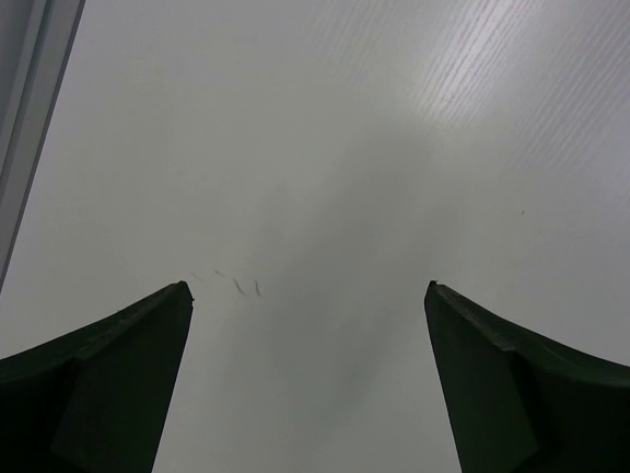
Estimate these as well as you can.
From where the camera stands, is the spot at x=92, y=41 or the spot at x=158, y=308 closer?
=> the spot at x=158, y=308
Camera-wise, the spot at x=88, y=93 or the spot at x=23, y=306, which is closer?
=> the spot at x=88, y=93
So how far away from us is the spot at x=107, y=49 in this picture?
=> 13.7 inches
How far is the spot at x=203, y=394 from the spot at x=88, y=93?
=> 11.3 inches
